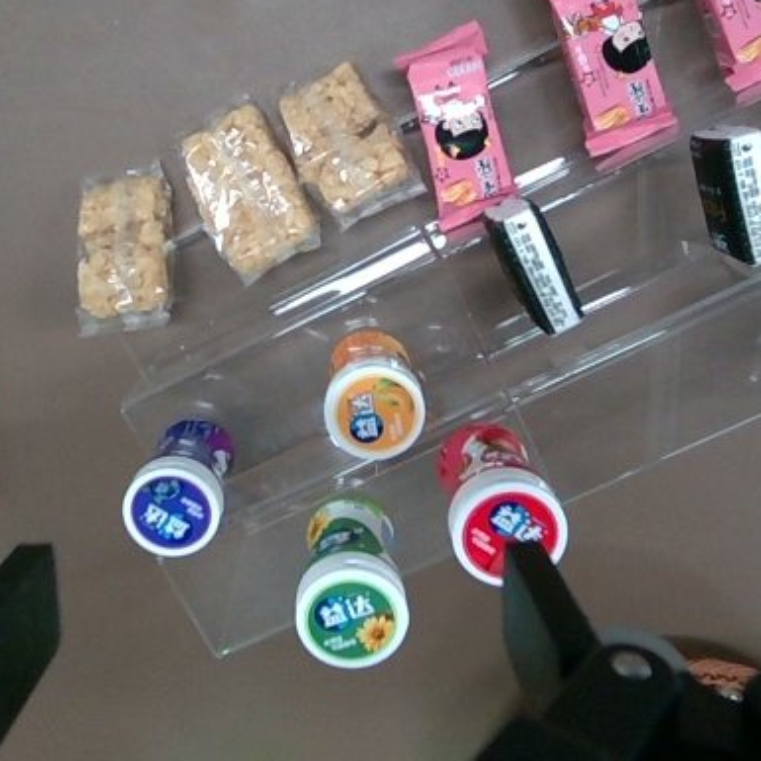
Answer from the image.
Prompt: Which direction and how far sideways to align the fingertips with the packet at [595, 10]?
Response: Right 0.171 m

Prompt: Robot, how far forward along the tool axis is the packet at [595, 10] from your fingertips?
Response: Roughly 0.345 m

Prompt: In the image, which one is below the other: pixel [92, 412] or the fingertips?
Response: The fingertips

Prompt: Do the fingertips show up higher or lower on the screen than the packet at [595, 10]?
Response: Lower

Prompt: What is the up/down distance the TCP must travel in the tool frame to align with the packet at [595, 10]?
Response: Up 0.184 m

